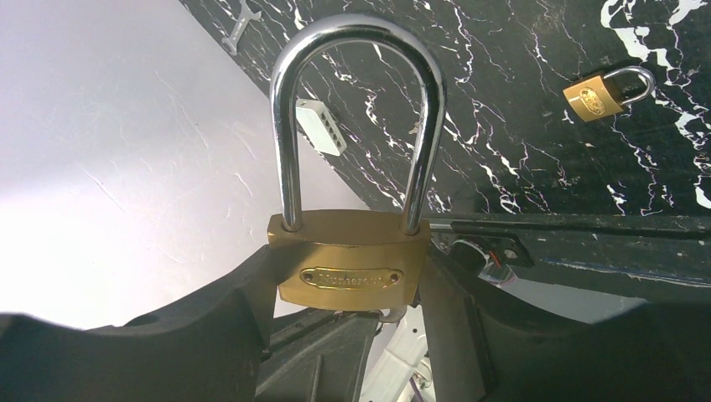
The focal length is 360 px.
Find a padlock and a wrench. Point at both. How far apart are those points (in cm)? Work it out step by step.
Padlock: at (351, 253), depth ~ 12.5 cm
Wrench: at (247, 16), depth ~ 52.7 cm
Gap in the image plane ~ 33.1 cm
Depth gap = 52.7 - 12.5 = 40.2 cm
Total distance = sqrt(gap in the image plane**2 + depth gap**2) = sqrt(33.1**2 + 40.2**2) = 52.1 cm
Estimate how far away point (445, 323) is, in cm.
10.1
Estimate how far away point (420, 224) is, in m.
0.128
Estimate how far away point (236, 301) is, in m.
0.089
